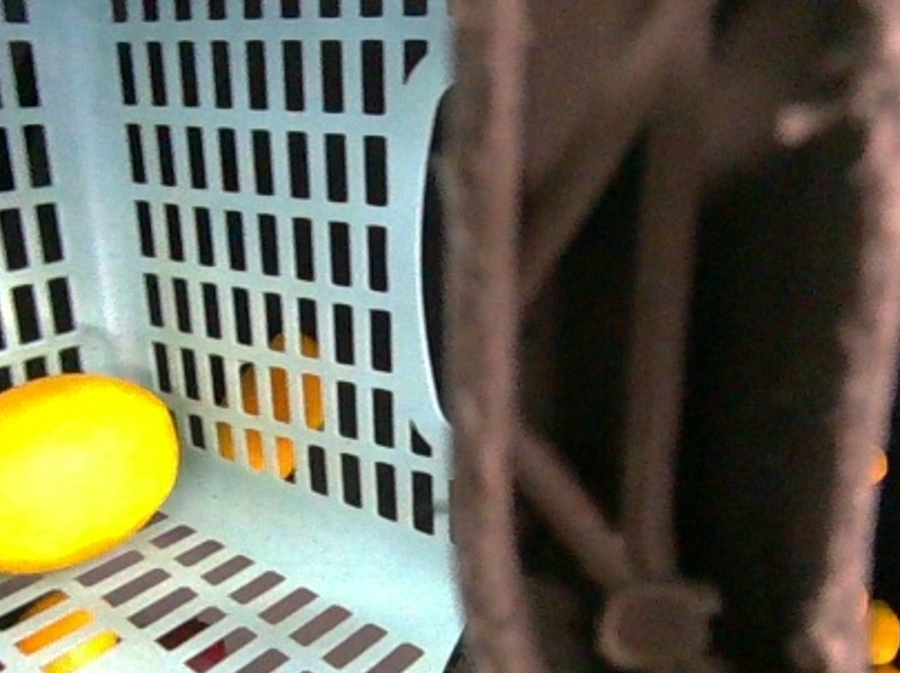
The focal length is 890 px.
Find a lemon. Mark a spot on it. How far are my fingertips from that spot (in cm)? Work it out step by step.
Where the fingertips would meet: at (547, 571), depth ≈ 10.2 cm
Lemon: at (54, 474), depth ≈ 28.5 cm
Forward = object depth - fingertip depth = 28.5 - 10.2 = 18.3 cm
Right of the fingertips ≈ -14.3 cm
Down from the fingertips ≈ 0.8 cm
Straight-line distance = √(forward² + right² + down²) = √(18.3² + (-14.3)² + 0.8²) = 23.2 cm
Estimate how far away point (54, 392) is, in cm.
29.9
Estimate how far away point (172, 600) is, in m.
0.296
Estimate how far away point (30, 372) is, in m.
0.320
